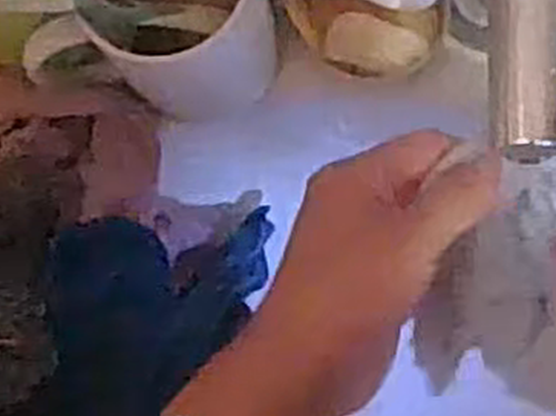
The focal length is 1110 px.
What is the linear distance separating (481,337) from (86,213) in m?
0.209

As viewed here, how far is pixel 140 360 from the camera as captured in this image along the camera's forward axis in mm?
563

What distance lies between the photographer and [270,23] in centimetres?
56.3

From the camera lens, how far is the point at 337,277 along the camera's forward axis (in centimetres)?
41.4

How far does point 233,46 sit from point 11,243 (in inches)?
5.63

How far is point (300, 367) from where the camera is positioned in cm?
39.4

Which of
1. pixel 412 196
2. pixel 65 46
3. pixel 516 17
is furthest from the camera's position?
pixel 65 46

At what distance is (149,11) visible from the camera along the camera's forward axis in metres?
0.514

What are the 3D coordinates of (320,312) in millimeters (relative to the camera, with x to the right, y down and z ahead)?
(16, 38, 406)

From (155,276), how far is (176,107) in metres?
0.086

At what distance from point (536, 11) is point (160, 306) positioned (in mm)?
276

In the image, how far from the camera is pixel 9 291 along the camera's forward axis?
53.1 centimetres

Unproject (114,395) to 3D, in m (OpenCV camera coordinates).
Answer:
(-0.078, 0.090, 0.552)

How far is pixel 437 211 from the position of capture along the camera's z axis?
43.1cm

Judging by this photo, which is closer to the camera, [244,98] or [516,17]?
[516,17]

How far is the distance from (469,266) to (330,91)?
18.9 centimetres

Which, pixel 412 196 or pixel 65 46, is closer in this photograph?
pixel 412 196

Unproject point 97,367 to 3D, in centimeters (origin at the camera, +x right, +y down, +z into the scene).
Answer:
(-8.6, 7.6, 54.8)

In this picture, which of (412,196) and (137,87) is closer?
(412,196)

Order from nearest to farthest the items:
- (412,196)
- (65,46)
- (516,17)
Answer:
1. (516,17)
2. (412,196)
3. (65,46)

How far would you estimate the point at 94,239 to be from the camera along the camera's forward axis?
1.806 ft

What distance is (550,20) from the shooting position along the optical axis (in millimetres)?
371

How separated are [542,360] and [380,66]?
0.179 metres
